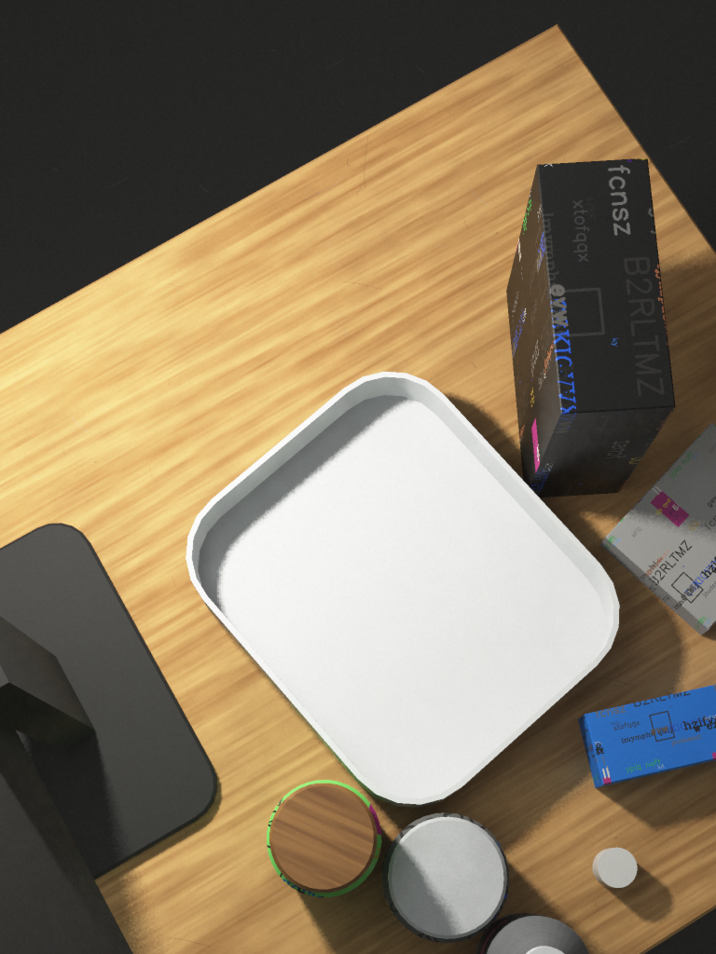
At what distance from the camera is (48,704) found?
3.016 feet

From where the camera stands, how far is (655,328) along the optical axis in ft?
3.05

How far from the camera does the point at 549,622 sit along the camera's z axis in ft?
3.61

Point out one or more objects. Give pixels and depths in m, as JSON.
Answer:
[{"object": "box", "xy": [676, 535], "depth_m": 1.089}, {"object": "tray", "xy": [402, 588], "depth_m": 1.106}]

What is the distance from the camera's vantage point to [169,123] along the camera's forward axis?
219.0 centimetres

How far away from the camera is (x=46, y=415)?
1138mm

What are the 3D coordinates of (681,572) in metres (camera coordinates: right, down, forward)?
(0.210, 0.062, 1.083)

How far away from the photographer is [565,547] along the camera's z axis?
109.6 centimetres

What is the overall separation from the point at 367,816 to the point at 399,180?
0.47 metres

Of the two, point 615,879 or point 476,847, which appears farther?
point 615,879

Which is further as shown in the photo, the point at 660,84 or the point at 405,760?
the point at 660,84

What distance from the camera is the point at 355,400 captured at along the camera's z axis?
3.687 feet

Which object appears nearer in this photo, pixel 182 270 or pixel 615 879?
pixel 615 879

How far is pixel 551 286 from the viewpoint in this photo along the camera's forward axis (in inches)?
36.80

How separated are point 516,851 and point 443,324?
0.36 m

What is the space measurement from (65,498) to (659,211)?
0.46 metres

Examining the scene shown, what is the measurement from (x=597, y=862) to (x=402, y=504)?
263 millimetres

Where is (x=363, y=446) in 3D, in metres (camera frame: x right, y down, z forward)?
(0.003, -0.020, 1.129)
